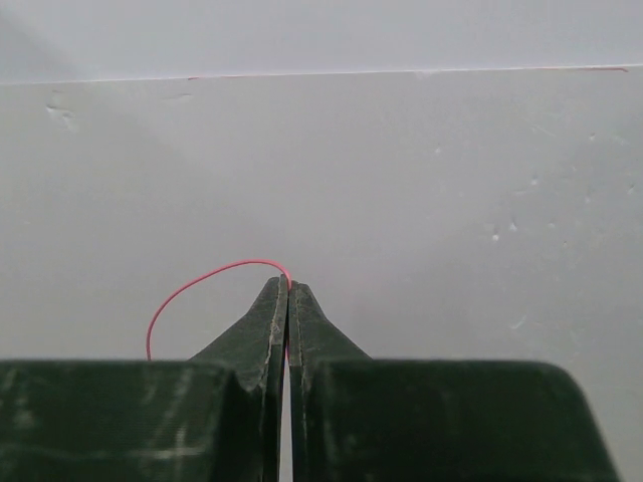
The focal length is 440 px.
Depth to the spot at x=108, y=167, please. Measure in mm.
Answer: 396
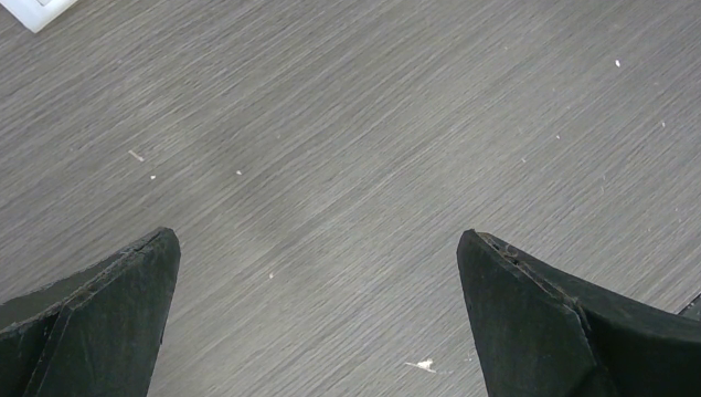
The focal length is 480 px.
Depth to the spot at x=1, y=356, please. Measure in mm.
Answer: 65
